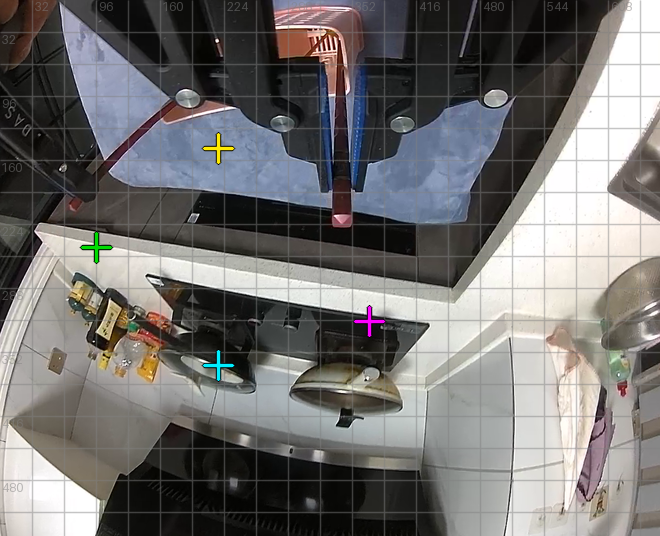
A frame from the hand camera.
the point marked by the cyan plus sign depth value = 29 inches
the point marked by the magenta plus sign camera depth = 29 inches
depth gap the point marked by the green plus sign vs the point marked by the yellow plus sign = 10 inches
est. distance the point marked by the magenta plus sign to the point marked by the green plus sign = 31 inches
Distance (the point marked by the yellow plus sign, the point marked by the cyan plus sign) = 22 inches
